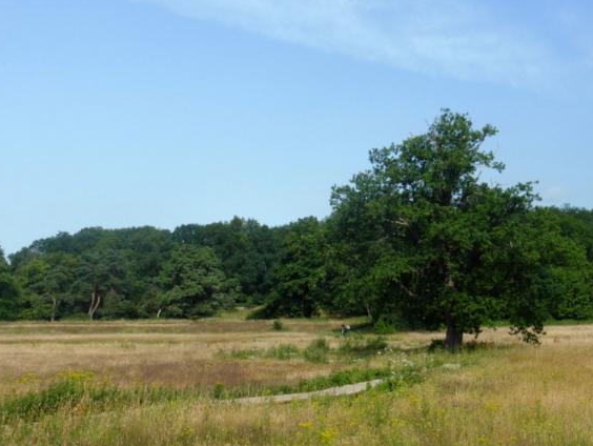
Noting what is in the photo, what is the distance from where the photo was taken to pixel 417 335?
188 ft

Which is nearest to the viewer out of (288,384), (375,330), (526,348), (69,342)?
(288,384)

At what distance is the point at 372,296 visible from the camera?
31.9 meters

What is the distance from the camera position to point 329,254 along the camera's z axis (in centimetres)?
3379

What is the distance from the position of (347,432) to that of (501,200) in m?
22.9

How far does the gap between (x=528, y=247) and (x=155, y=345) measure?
26727 millimetres

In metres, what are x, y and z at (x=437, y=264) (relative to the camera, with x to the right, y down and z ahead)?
(7.16, 2.10, 32.40)

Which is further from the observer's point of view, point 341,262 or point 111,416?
point 341,262

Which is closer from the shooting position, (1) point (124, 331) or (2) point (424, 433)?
(2) point (424, 433)

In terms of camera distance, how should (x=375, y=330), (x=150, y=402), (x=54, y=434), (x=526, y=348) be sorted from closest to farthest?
(x=54, y=434) → (x=150, y=402) → (x=526, y=348) → (x=375, y=330)

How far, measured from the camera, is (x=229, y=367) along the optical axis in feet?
85.9

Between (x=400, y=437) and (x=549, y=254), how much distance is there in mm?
23501

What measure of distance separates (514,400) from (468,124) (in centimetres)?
2151

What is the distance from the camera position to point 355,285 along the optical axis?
31.7 m

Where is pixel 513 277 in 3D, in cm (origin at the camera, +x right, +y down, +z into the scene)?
(1093, 273, 3215)

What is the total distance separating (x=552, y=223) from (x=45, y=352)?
28.5 metres

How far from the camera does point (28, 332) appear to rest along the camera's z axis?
6657 centimetres

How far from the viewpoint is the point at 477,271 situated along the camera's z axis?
103 feet

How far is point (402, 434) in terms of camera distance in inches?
389

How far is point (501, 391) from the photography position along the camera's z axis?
49.8 feet

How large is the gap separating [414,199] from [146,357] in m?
16.0

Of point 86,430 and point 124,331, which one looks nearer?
point 86,430

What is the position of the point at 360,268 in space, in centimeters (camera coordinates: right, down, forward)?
(332, 238, 3344)
